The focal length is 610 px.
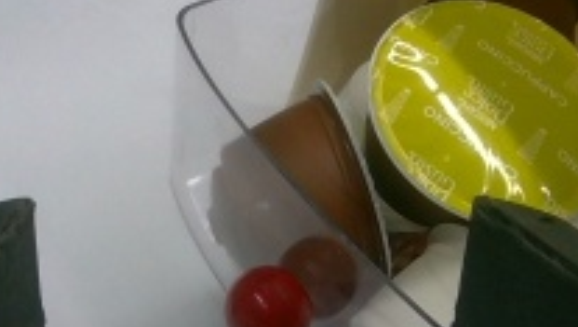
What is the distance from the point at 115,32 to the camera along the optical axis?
0.382 m

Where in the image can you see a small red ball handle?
[269, 308]

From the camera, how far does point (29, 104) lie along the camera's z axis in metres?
0.319

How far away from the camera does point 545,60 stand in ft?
0.611

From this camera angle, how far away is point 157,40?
15.25 inches

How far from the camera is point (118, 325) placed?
243 millimetres

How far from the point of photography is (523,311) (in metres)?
0.086

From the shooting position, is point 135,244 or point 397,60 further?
point 135,244

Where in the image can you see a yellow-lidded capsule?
(492,110)

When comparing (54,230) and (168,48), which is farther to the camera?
(168,48)

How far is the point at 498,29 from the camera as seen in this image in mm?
187

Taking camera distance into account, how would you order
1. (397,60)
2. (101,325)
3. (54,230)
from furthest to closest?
1. (54,230)
2. (101,325)
3. (397,60)

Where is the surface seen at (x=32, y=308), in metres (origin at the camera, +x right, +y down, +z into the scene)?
(-0.038, 0.021, 0.084)

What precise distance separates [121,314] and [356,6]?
0.155 meters

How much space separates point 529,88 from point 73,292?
0.613 feet

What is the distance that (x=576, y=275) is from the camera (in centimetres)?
7.8

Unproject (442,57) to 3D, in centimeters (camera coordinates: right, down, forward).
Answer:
(4.2, -3.0, 18.2)

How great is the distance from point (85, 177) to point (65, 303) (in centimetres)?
7.3
